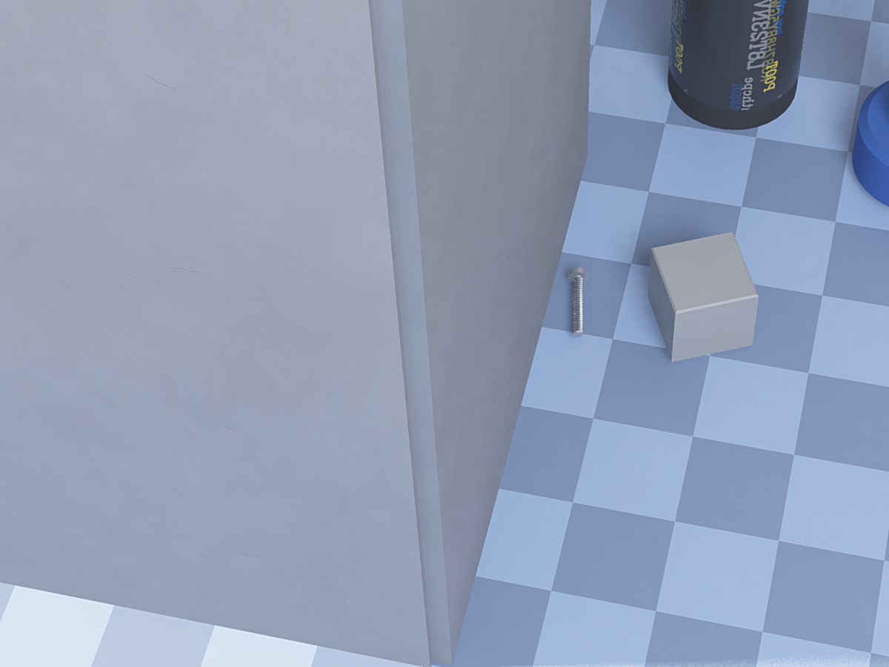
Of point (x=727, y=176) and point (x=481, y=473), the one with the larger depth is point (x=727, y=176).
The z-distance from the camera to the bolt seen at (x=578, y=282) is 1027 millimetres.
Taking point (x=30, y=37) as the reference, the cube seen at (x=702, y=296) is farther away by 333 millimetres.
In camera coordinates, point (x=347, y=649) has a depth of 922 millimetres.
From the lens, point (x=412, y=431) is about 778 millimetres away.
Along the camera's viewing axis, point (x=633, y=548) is 948 millimetres out.
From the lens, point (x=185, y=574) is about 902 millimetres away.
